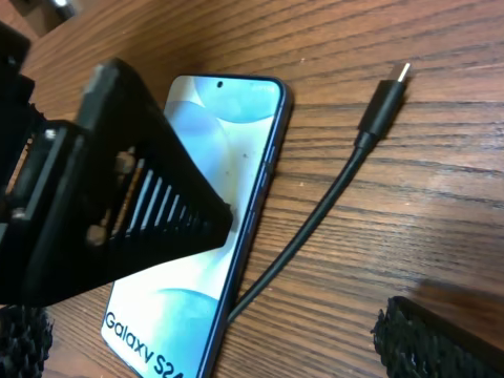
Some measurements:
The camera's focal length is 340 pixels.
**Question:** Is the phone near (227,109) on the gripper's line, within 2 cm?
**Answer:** No

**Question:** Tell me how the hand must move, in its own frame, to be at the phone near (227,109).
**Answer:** Right: 0.3 cm, up: 3.8 cm, forward: 9.0 cm

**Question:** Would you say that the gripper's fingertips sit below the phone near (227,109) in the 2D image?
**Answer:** Yes

